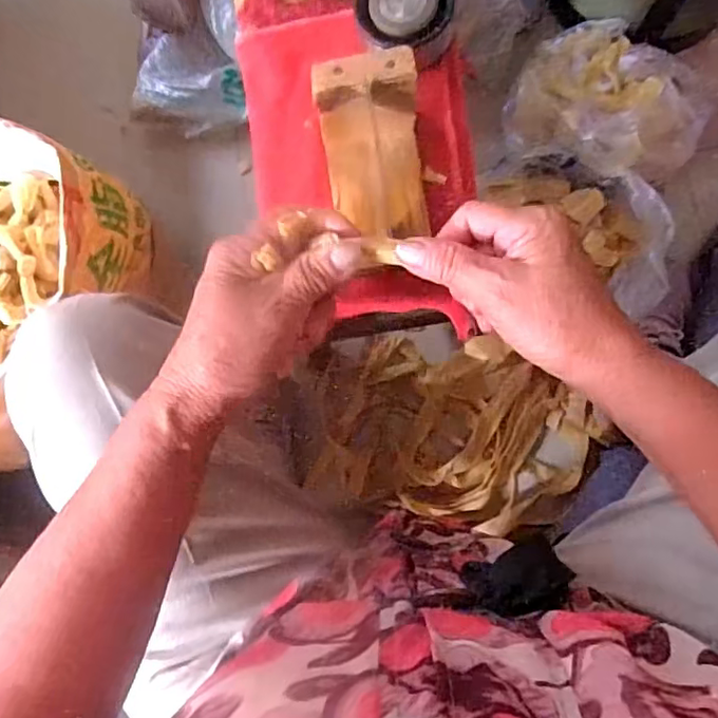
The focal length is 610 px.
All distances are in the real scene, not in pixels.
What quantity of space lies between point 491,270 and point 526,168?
1.782ft

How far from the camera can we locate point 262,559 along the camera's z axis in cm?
42.6

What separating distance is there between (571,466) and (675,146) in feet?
1.343

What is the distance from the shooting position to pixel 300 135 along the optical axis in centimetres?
42.4

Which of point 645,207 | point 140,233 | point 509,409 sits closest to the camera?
point 140,233

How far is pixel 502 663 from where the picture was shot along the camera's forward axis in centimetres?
24.2

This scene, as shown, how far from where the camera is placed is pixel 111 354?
40.6cm

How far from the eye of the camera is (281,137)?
425 mm

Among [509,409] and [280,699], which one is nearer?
[280,699]

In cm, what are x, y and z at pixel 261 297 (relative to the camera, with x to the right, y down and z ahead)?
(-4.9, -3.1, 30.7)

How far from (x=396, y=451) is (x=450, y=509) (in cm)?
9.9

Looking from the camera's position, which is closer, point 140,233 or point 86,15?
point 140,233

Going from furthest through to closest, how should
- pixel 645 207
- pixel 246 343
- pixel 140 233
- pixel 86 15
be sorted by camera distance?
1. pixel 86 15
2. pixel 645 207
3. pixel 140 233
4. pixel 246 343

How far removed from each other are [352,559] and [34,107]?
1.223m

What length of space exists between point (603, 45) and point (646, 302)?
0.323 metres

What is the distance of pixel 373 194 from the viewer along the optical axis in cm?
40.0

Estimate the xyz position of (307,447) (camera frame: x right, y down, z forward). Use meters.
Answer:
(-0.068, 0.116, 0.811)

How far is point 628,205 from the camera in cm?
72.7

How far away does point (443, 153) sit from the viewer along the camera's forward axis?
41.0 centimetres

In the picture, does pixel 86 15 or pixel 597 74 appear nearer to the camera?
pixel 597 74

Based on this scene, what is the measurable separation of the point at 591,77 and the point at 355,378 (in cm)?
47.4

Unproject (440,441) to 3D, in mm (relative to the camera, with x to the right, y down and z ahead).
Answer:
(106, 107, 795)

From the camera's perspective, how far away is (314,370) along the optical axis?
817mm
